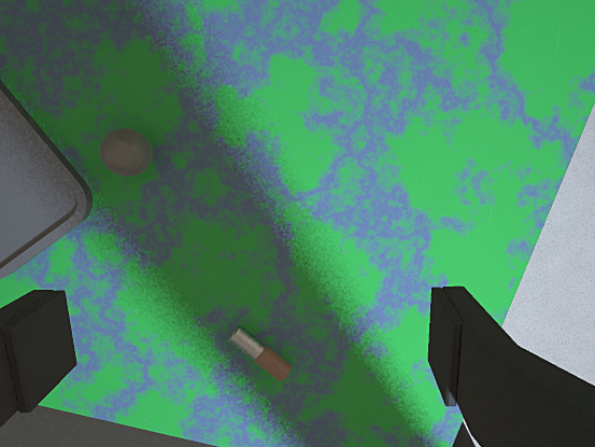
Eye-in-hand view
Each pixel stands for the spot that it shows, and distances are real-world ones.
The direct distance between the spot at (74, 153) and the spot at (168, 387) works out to 23.5 cm.
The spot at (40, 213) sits 44.2 cm from the camera.
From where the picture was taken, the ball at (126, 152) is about 39.2 cm away.
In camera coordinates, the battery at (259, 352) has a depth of 44.7 cm.
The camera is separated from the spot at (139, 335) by 46.7 cm.
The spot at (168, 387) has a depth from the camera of 47.7 cm.
